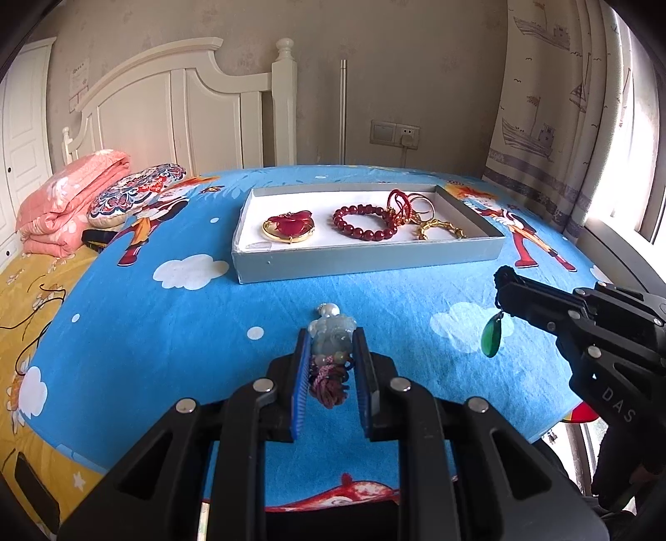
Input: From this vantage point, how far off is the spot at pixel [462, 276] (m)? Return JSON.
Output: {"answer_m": 0.240}
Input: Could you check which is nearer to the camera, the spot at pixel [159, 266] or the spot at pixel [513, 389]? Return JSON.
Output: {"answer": "spot at pixel [513, 389]"}
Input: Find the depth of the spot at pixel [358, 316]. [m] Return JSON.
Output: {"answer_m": 0.196}
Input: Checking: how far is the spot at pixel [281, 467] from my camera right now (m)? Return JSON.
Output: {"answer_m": 0.105}
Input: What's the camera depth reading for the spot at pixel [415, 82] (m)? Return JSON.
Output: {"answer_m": 0.674}
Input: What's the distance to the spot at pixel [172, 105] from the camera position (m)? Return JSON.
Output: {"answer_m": 0.715}
